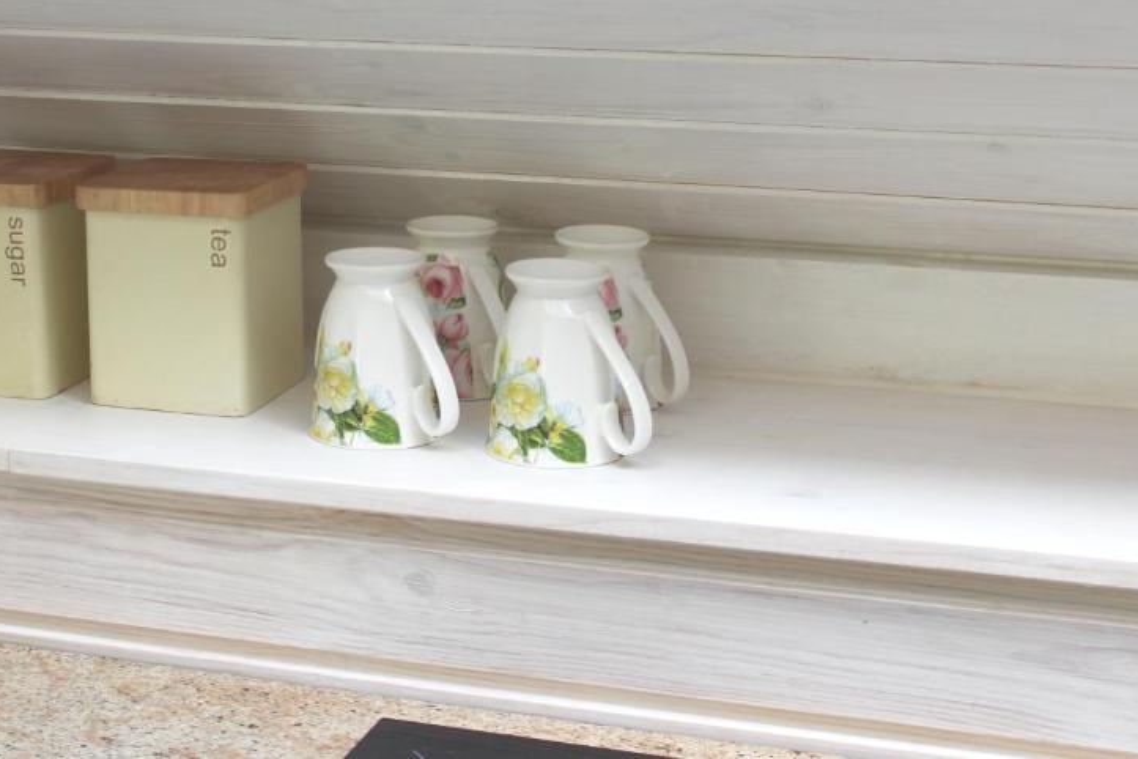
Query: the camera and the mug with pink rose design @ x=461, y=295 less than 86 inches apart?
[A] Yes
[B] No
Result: A
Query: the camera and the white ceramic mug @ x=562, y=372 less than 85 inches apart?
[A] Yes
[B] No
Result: A
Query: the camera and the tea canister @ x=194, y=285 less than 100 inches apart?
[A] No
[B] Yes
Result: B
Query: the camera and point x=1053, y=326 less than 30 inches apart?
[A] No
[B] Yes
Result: A
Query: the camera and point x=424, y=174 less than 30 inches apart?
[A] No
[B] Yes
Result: A
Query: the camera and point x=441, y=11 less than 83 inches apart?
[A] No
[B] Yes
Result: B
